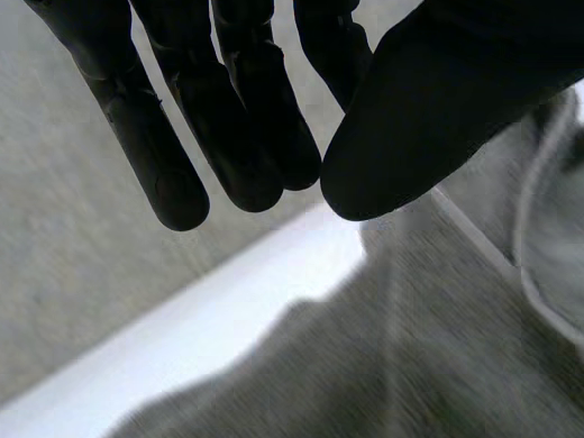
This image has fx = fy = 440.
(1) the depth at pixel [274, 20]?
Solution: 781 millimetres.
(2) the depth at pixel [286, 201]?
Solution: 780 millimetres.
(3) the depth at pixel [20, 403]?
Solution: 571 millimetres.
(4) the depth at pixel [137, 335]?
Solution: 599 millimetres.
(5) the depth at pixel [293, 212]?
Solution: 783 millimetres.
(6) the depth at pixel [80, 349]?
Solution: 635 millimetres.
